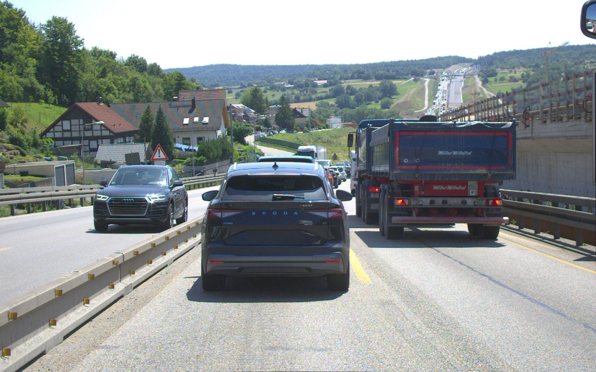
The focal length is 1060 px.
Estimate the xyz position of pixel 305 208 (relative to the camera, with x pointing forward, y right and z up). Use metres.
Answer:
(12.07, 0.11, -0.29)

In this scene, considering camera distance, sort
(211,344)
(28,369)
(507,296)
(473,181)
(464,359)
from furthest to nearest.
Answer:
1. (473,181)
2. (507,296)
3. (211,344)
4. (464,359)
5. (28,369)

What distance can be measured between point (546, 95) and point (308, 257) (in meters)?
32.8

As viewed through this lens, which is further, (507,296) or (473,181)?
(473,181)

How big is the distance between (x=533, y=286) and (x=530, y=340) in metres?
4.38

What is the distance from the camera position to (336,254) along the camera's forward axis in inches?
478

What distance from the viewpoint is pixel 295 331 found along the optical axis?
9924 mm

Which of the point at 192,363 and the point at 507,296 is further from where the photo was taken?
the point at 507,296

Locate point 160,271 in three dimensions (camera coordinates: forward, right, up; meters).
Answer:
(14.98, -1.92, -1.25)

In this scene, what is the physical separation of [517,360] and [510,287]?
5.57 meters

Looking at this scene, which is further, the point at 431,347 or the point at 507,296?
the point at 507,296

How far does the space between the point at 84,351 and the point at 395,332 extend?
2.87 metres

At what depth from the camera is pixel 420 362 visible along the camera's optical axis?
27.3 feet

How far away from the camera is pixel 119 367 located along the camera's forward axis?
26.9 ft

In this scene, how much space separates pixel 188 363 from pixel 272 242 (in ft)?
13.1

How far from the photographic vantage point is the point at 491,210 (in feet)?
70.9

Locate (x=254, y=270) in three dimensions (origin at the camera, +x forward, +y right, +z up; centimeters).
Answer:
(1205, -47, -99)

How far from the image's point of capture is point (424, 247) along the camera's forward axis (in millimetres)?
20498

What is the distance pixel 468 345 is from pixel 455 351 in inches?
16.9

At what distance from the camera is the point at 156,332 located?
989 cm

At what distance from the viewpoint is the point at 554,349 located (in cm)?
895

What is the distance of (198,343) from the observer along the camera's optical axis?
30.4ft

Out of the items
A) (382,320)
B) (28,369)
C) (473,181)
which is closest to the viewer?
(28,369)
